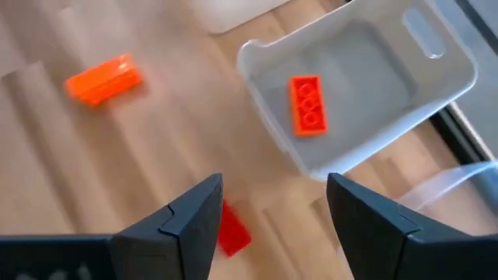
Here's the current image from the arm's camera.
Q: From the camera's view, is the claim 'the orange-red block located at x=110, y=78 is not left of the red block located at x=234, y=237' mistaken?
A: yes
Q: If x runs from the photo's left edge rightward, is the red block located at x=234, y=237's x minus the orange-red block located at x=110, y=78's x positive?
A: yes
